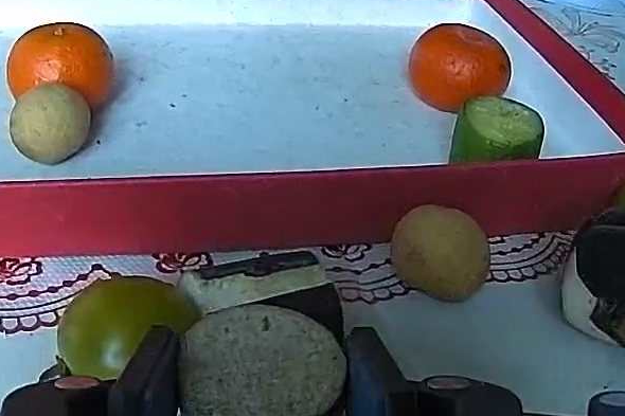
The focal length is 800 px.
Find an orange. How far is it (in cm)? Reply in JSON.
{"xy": [460, 65], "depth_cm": 32.5}
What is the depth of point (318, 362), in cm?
14.0
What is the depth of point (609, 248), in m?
0.187
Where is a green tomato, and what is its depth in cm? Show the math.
Pixel: (101, 327)
Edges: (60, 359), (172, 286)
Size in pixels = √((172 - 60)² + (359 - 286)²) = 134 px
Physical size ≈ 3.3 cm
Distance from the camera = focal length × physical size / size in pixels = 800 × 3.3 / 134 = 19.7 cm
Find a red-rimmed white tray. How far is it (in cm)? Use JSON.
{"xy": [260, 116], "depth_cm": 32.5}
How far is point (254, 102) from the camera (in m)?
0.334
